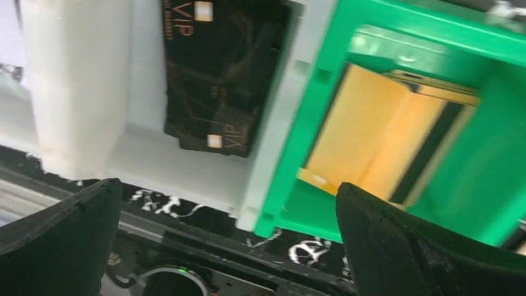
### How far is the white tray near (78, 65) displaced sideways from the gripper fingers (inches)?
3.0 inches left.

### Does the green bin near (524, 150) lie on the left-hand or right-hand side of the gripper?
Right.

### How far ahead of your fingertips is the green bin near (524, 150), counting only the way the gripper faces (inches)?
1.0 inches.

### Report fingertip-to-black card marked VIP near (222, 73) range. I need it in inches.
4.1 inches.

### If the hand keeps moving straight where it points, how far until the fingertips are level with the white tray near (78, 65) (inches)?
2.6 inches.

